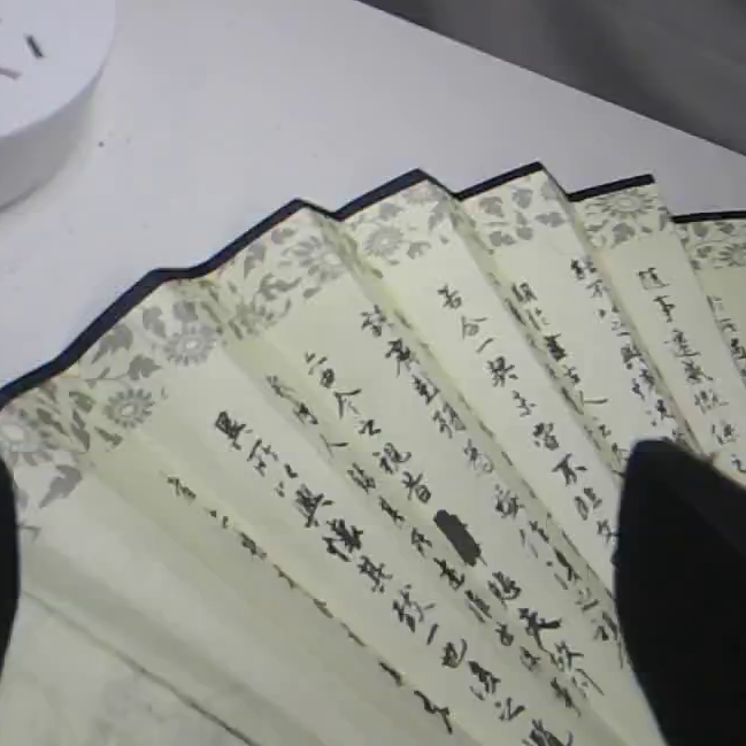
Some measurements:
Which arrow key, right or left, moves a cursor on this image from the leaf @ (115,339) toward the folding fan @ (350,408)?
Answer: right
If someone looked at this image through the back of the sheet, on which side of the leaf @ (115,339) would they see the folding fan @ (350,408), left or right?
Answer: left
